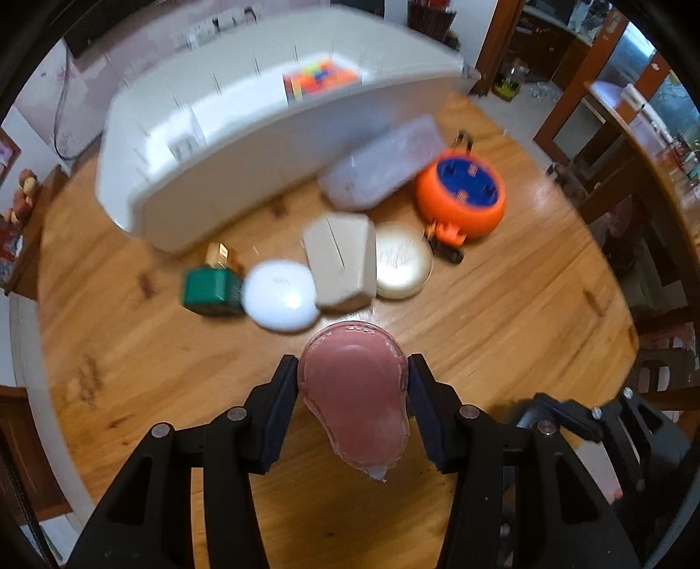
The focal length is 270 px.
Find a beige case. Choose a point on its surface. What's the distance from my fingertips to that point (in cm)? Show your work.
Where the fingertips would meet: pixel (350, 363), depth ≈ 13.1 cm
Beige case: pixel (339, 241), depth ≈ 15.9 cm
Forward = object depth − fingertip depth = 15.9 − 13.1 = 2.8 cm
Right of the fingertips ≈ -0.7 cm
Down from the fingertips ≈ -6.5 cm
Total distance = √(forward² + right² + down²) = √(2.8² + (-0.7)² + (-6.5)²) = 7.1 cm
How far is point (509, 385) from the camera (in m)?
0.171
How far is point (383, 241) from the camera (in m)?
0.178
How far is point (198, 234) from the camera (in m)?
0.183
